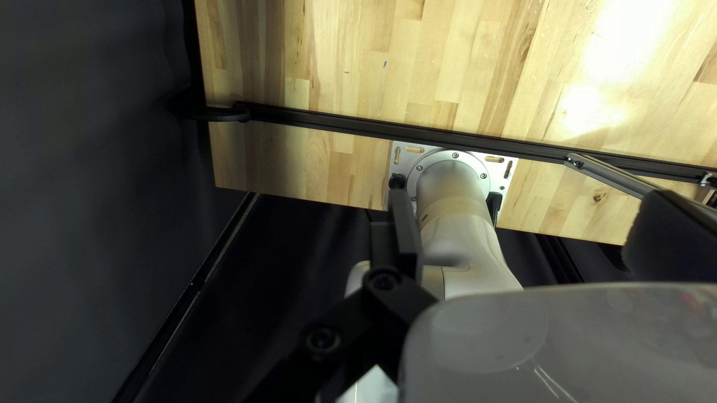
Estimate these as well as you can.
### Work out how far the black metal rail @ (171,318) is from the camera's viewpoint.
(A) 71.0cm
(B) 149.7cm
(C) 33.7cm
A

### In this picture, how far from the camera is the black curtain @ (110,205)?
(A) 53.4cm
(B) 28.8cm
A

